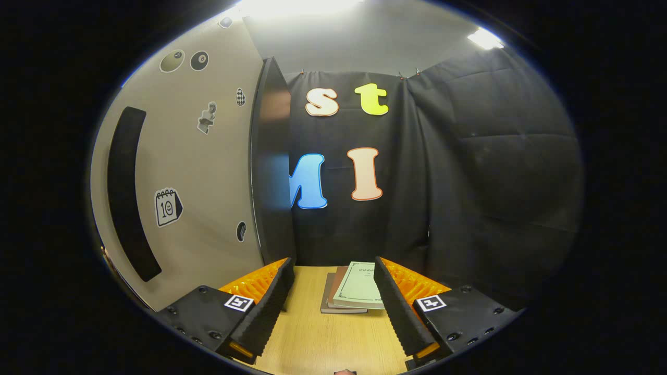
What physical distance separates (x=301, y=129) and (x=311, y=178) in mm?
292

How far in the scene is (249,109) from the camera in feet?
0.964

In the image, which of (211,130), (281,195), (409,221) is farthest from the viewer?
(409,221)

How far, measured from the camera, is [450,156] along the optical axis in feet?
1.931

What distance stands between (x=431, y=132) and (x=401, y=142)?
171mm

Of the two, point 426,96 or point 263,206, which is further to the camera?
point 426,96

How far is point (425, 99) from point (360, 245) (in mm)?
940

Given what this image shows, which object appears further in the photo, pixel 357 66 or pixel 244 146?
pixel 357 66

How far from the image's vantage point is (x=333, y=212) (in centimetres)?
79.9

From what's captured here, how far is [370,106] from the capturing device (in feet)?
2.604

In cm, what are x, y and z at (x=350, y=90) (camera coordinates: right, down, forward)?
(8.9, -65.7, 79.5)

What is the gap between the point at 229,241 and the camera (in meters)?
0.235

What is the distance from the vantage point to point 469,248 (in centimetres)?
49.1

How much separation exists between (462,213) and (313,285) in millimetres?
727

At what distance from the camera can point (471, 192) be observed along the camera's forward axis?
50.6cm

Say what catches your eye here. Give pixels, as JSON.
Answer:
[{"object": "tabletop", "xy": [317, 333]}]

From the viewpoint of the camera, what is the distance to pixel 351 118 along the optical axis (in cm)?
79.6

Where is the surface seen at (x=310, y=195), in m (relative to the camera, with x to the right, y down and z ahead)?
(-0.117, 0.025, 0.794)
